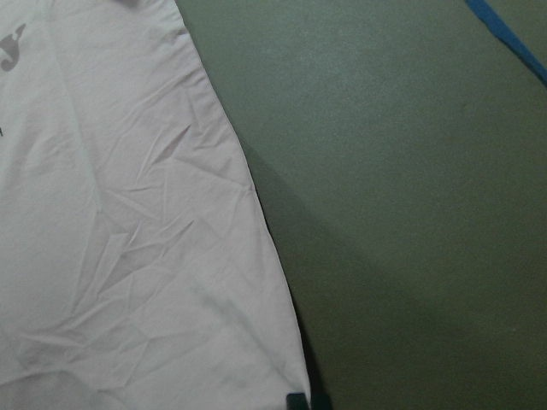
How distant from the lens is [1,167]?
0.34 metres

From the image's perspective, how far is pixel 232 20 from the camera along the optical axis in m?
0.31

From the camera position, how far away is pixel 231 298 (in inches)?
9.66

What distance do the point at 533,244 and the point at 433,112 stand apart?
3.65 inches

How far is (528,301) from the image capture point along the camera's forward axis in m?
0.20

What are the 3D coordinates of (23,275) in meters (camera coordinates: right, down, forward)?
(-0.190, 0.054, 0.298)

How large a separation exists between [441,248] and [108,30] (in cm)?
32.0

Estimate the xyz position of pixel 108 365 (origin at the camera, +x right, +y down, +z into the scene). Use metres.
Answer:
(-0.109, 0.105, 0.257)

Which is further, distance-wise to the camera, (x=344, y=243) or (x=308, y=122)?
(x=308, y=122)

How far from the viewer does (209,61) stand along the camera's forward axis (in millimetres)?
302

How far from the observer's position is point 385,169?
23.9 cm

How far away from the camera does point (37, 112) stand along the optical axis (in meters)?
0.34

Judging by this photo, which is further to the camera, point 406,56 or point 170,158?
point 170,158

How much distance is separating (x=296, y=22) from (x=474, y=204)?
17.7cm

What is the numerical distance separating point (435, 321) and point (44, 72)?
372mm

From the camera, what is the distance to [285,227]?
0.813ft

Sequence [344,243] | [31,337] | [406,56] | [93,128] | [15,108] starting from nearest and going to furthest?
1. [344,243]
2. [406,56]
3. [31,337]
4. [93,128]
5. [15,108]

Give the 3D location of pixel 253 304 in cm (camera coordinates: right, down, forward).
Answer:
(-1.3, 6.1, 24.0)

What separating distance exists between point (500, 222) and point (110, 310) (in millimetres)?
247

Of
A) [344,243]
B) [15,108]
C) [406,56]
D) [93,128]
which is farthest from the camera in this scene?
[15,108]

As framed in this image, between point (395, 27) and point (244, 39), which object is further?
point (244, 39)

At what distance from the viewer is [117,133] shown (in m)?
0.31

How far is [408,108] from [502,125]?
0.175 feet
